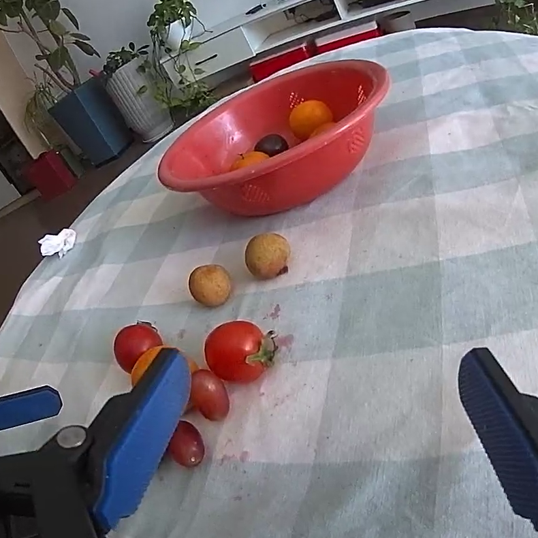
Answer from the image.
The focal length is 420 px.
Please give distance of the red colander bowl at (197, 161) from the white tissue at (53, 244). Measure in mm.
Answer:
221 mm
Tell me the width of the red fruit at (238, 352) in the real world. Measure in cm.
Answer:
3.6 cm
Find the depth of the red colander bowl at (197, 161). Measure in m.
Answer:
0.352 m
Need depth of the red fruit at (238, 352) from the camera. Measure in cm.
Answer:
19.3 cm
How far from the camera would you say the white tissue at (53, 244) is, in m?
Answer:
0.411 m
